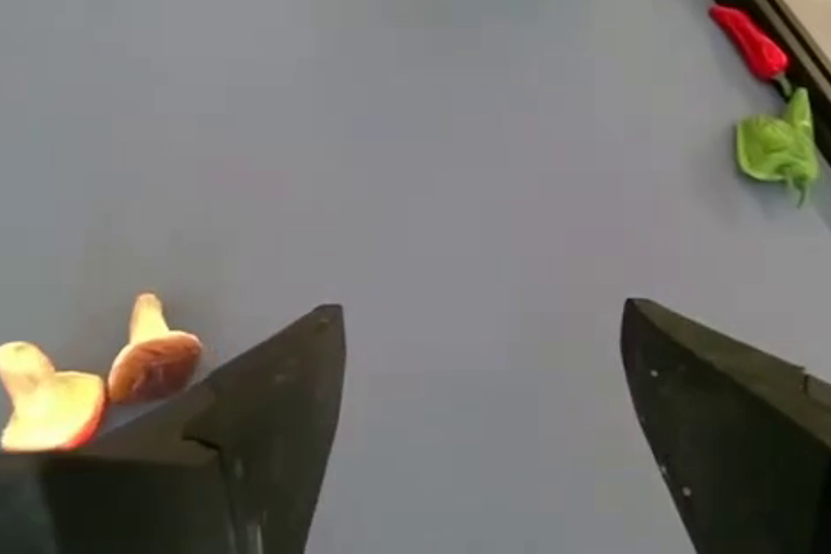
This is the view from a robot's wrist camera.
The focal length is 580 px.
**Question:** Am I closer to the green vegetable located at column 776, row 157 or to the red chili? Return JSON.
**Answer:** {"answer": "green vegetable"}

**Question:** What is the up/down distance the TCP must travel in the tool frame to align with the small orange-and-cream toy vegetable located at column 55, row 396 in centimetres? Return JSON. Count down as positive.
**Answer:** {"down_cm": 4.6}

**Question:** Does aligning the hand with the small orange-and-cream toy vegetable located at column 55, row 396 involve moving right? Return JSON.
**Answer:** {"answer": false}

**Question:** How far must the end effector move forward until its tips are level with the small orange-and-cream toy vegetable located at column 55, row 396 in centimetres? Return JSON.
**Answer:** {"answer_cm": 4.0}

